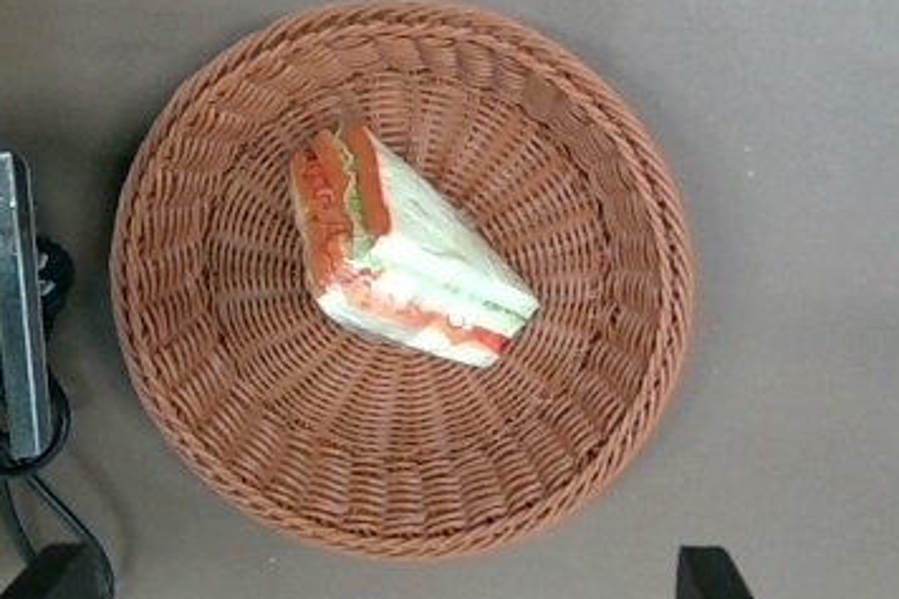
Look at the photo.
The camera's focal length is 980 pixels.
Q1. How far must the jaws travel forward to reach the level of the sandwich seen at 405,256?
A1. 25.3 centimeters along the approach axis.

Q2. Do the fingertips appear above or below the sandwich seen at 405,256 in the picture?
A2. The fingertips appear below the sandwich seen at 405,256 in the picture.

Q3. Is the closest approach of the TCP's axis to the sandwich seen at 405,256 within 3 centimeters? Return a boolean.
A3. true

